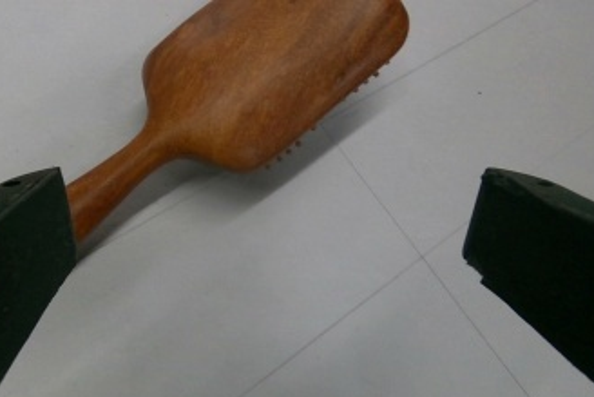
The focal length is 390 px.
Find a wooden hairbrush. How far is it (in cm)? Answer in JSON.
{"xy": [261, 60], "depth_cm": 17.9}
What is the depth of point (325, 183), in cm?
21.4
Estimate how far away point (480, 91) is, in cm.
24.7
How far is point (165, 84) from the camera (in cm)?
18.0
